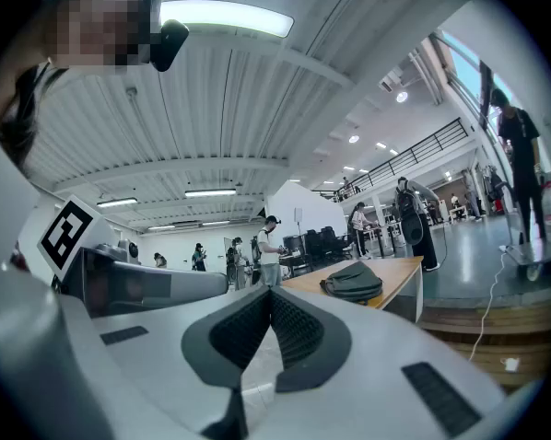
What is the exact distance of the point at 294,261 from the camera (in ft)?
8.529

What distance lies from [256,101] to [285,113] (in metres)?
0.471

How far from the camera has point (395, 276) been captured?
770 millimetres

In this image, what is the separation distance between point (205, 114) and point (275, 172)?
2.178 metres

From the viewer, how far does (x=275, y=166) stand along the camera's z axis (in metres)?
2.798

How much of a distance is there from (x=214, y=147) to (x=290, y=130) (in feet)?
4.438

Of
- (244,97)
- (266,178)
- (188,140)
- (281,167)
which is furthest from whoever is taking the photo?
(266,178)

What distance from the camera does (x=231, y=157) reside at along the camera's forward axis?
8.108ft

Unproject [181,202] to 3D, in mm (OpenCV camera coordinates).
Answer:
(-2867, -549, 3714)

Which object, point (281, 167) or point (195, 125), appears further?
point (281, 167)

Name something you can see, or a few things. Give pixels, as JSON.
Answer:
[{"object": "bag", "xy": [353, 283]}]

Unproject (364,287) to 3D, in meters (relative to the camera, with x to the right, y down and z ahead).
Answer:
(0.501, 0.380, 0.665)

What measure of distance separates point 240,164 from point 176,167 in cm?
119.4

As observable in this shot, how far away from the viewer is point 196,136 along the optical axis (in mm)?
1806

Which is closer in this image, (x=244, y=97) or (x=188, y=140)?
(x=244, y=97)

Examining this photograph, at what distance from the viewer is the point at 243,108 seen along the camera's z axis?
1.554m

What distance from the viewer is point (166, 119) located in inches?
52.08

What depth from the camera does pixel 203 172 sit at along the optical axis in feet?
9.159
